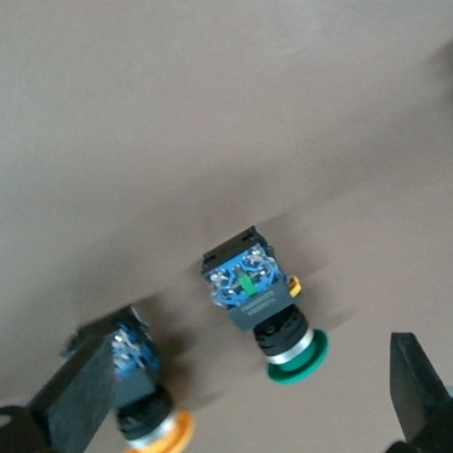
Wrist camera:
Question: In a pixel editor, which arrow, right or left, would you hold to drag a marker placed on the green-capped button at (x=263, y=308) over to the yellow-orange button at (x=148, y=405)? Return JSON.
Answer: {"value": "left"}

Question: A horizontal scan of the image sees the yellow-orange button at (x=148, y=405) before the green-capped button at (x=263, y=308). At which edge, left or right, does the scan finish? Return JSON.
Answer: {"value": "right"}

